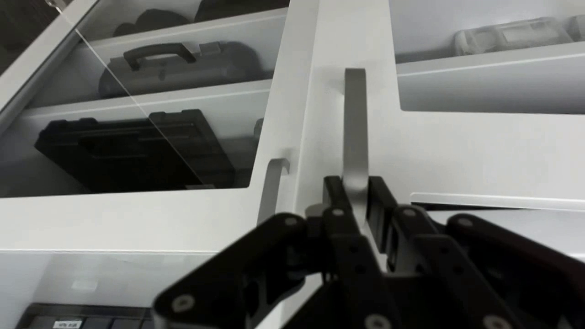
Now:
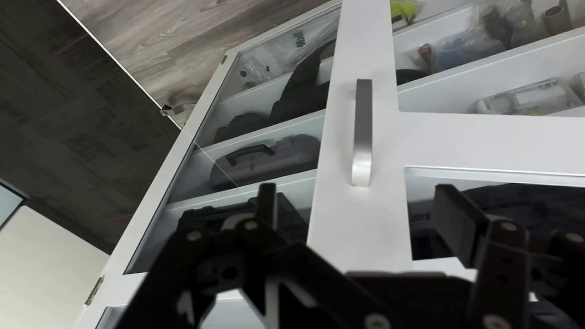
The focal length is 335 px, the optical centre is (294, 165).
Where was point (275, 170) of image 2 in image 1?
[194, 83]
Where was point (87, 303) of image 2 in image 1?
out of view
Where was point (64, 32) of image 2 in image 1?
out of view
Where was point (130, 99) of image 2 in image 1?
out of view
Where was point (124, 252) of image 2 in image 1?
out of view
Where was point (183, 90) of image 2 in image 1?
out of view
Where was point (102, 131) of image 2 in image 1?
out of view
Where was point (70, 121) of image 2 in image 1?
out of view
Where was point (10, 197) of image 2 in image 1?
out of view
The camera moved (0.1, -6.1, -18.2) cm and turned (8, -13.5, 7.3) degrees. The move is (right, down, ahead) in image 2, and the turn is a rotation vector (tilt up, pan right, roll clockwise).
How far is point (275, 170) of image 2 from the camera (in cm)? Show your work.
In image 1: (194, 83)
Lens distortion: small
Corrected for the turn = (194, 83) rotated by (-8, 13.5, -7.3) degrees = (271, 141)
Disparity in y = 141 - 170 = -29 px
Pixels from centre = 141 - 165 = -24 px
Depth = (focal length · move down - pixels from centre · move ahead) / disparity = (335 · (-6.1) - (-24) · (-18.2)) / (-29) = (-2043.5 - 436.8) / (-29) = -2480.3 / (-29) = 85.5 cm
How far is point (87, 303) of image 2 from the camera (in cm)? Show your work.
In image 1: out of view, so can't triangulate
Depth ≈ 71.3 cm
